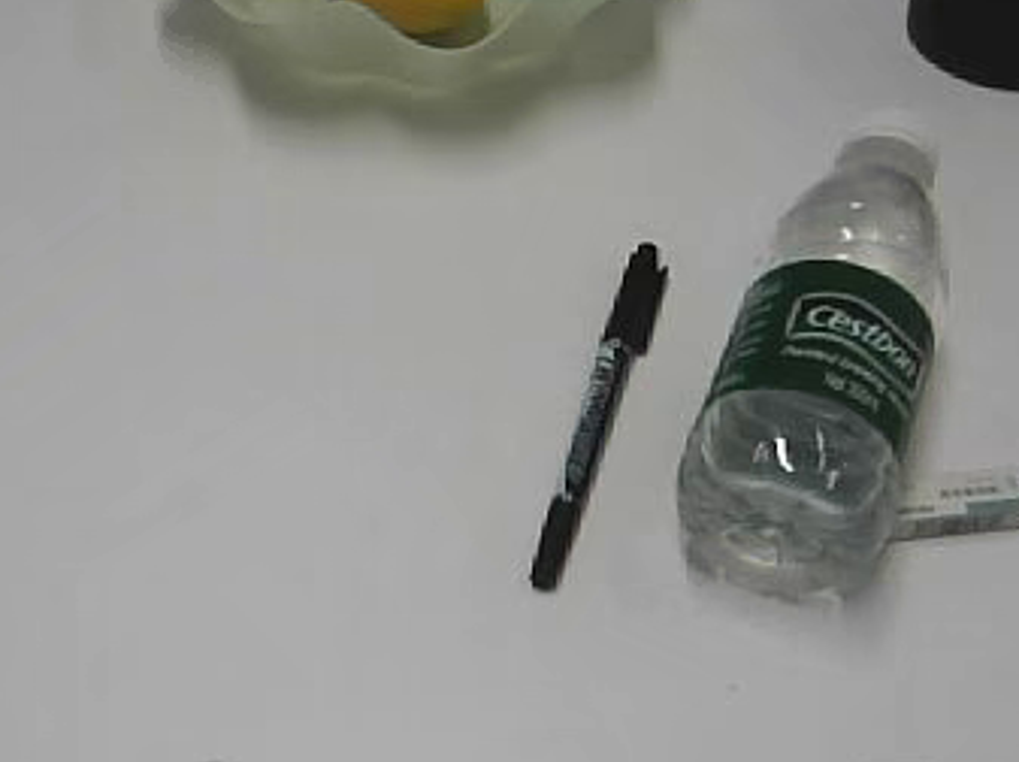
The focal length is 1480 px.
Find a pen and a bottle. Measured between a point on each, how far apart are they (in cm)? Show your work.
Pen: at (633, 322), depth: about 47.7 cm
Bottle: at (793, 458), depth: about 38.9 cm
Difference across the image: about 5.7 cm
Depth difference = 47.7 - 38.9 = 8.8 cm
Distance = sqrt(difference across the image^2 + depth difference^2) = sqrt(5.7^2 + 8.8^2) = 10.5 cm
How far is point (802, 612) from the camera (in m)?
0.42
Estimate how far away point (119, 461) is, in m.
0.45
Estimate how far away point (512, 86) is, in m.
0.57
